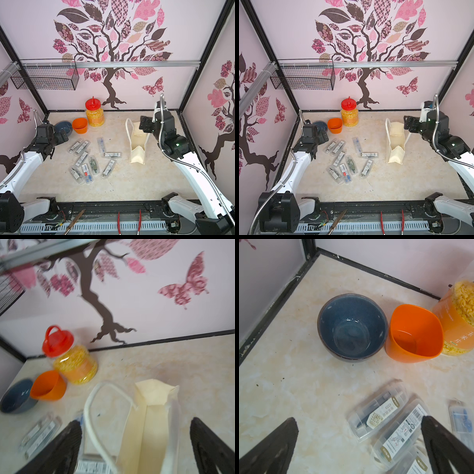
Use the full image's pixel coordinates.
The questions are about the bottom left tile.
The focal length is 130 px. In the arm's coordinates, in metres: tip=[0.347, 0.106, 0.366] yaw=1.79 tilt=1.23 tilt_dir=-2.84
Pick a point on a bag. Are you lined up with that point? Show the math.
Bag: pixel (147, 432)
Going straight down, the gripper lands at: (166, 469)
Offset right in the picture ~ -0.046 m
Offset up in the picture ~ 0.082 m
Picture right, in the arm's axes = (cos(yaw), sin(yaw)) = (cos(1.79), sin(1.79)) = (-0.217, 0.976)
Picture up, in the arm's axes = (-sin(yaw), cos(yaw)) = (-0.976, -0.217)
Move = offset right * picture right + offset up * picture up = -0.046 * (-0.217, 0.976) + 0.082 * (-0.976, -0.217) = (-0.070, -0.063) m
Goal = tip + move = (0.347, 0.106) + (-0.070, -0.063) = (0.277, 0.043) m
Length of the move = sqrt((-0.070)**2 + (-0.063)**2) = 0.094 m
Lined up (within 0.02 m)? 0.094 >= 0.02, so no
